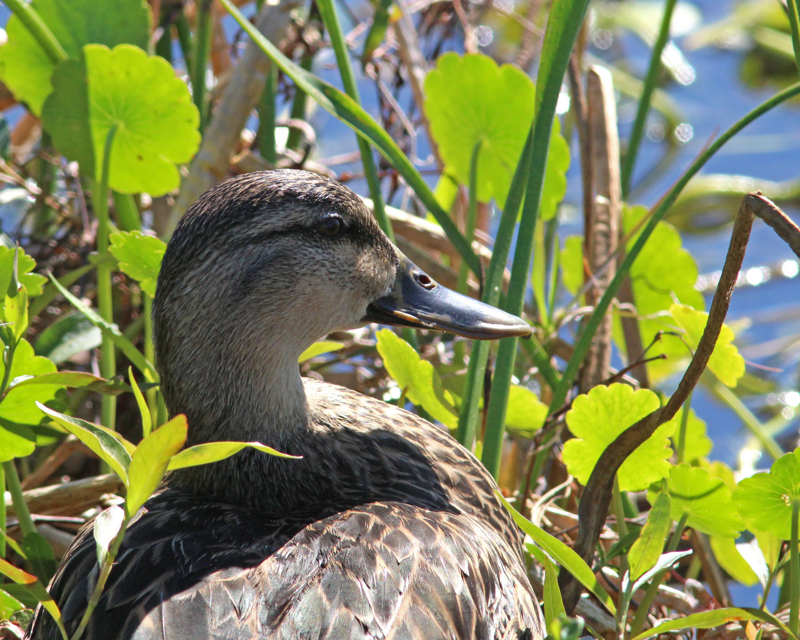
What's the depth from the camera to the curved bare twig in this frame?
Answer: 0.39 m.
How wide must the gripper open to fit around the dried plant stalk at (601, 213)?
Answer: 0.01 m.
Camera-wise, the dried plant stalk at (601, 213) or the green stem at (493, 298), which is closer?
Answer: The green stem.
